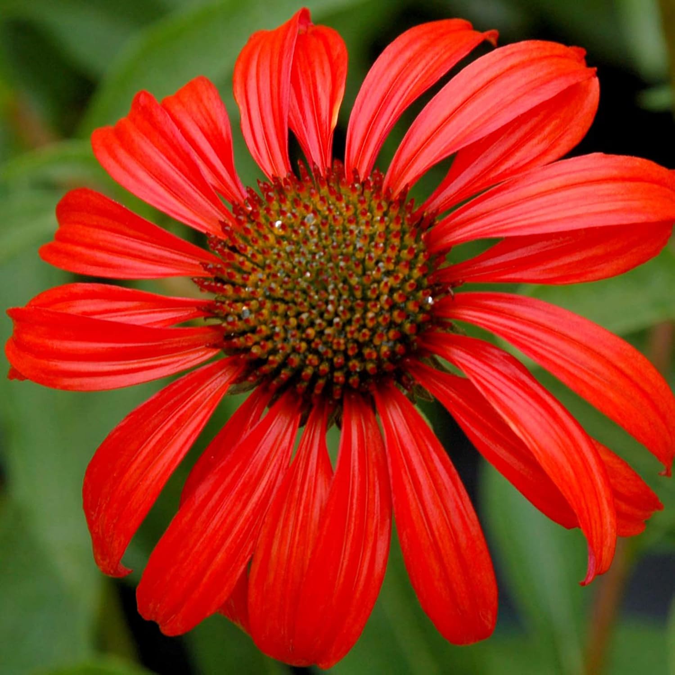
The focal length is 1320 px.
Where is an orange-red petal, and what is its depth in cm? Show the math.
Position in the image: (436, 526)
Opposite edges: (389, 384), (474, 641)
Span in the image = √((474 − 389)² + (641 − 384)²) = 271 px
Actual span ≈ 3.7 cm
Distance from the camera = focal length × actual span ÷ span in the image = 1320 × 3.7 ÷ 271 = 18.0 cm
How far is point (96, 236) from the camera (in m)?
0.209
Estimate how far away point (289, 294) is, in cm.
20.5
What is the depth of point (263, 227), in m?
0.212
